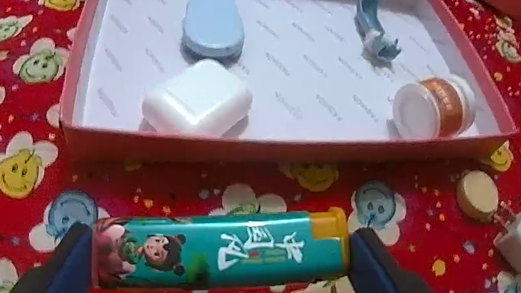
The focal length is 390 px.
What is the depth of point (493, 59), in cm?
30.4
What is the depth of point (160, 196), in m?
0.189
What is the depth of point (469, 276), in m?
0.178
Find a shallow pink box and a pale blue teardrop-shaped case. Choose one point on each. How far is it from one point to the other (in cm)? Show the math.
Shallow pink box: pixel (321, 100), depth ~ 23.7 cm
Pale blue teardrop-shaped case: pixel (213, 24), depth ~ 24.9 cm
Gap in the image plane ~ 8.6 cm
Depth gap = 24.9 - 23.7 = 1.2 cm
Straight-line distance = sqrt(gap in the image plane**2 + depth gap**2) = sqrt(8.6**2 + 1.2**2) = 8.7 cm
